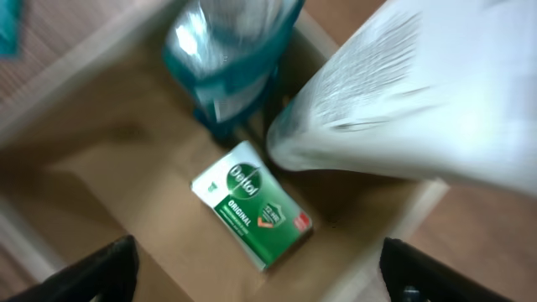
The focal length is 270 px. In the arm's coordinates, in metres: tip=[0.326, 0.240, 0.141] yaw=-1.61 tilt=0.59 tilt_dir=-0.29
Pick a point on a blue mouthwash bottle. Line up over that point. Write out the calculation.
Blue mouthwash bottle: at (230, 33)
Spot straight below the gripper: (241, 215)
Offset right in the image ≈ -0.013 m
Offset up in the image ≈ 0.085 m
Image right, in the arm's axes = (cos(yaw), sin(yaw)) = (cos(-1.61), sin(-1.61)) = (-0.039, -0.999)
Image up, in the arm's axes = (-sin(yaw), cos(yaw)) = (0.999, -0.039)
Move = offset right * image right + offset up * image up = -0.013 * (-0.039, -0.999) + 0.085 * (0.999, -0.039) = (0.085, 0.010) m
Target = tip + move = (0.326, 0.240) + (0.085, 0.010) = (0.411, 0.250) m
Distance to move = sqrt(0.085^2 + 0.010^2) = 0.086 m
Lined up before moving (within 0.02 m)? 0.086 >= 0.02, so no
